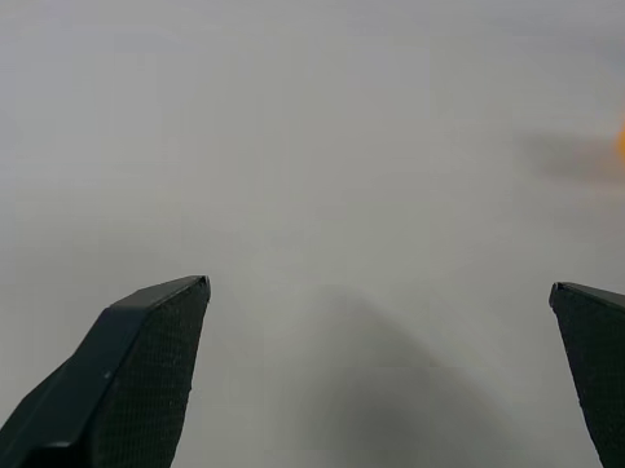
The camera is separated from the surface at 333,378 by 12.0 centimetres.
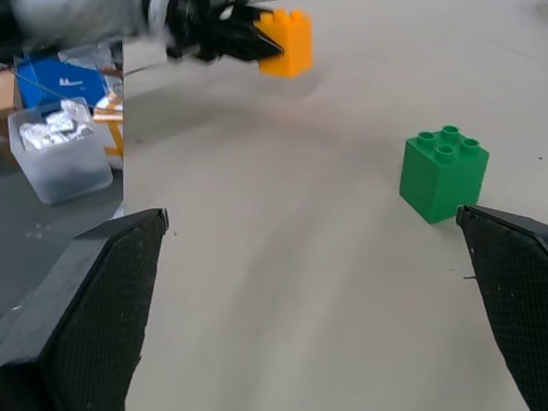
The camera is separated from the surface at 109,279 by 7.4 centimetres.
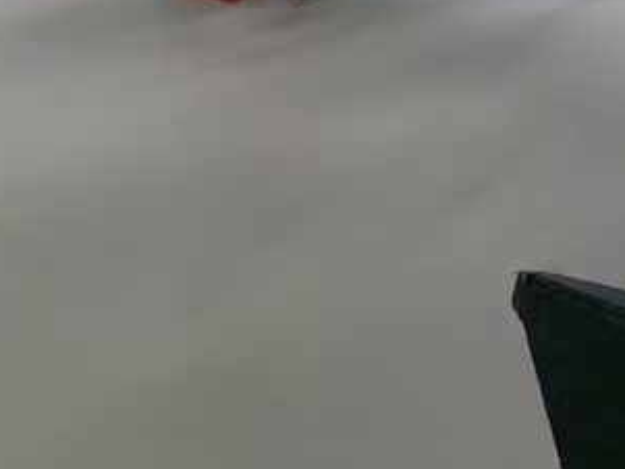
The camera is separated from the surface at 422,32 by 35.5 centimetres.
